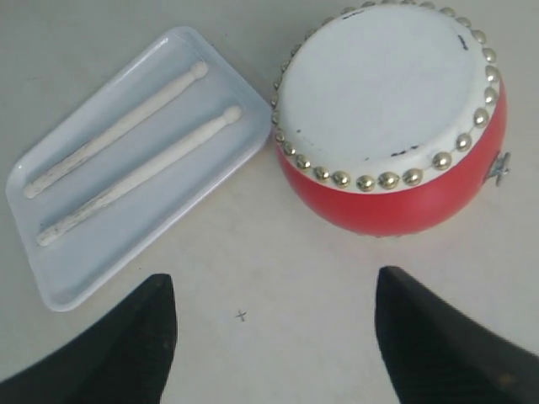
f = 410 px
Query: how much do i slide the jaws over and up or down so they're lined up on the red drum
(Unit: cm) Reply in plain English.
Result: Needs 6.3 centimetres to the right and 3.2 centimetres up to point at the red drum.
Query: I need the approach-axis distance from the fingertips to the red drum. (Unit: cm) Reply in plain English.
Result: 10.7 centimetres in the pointing direction.
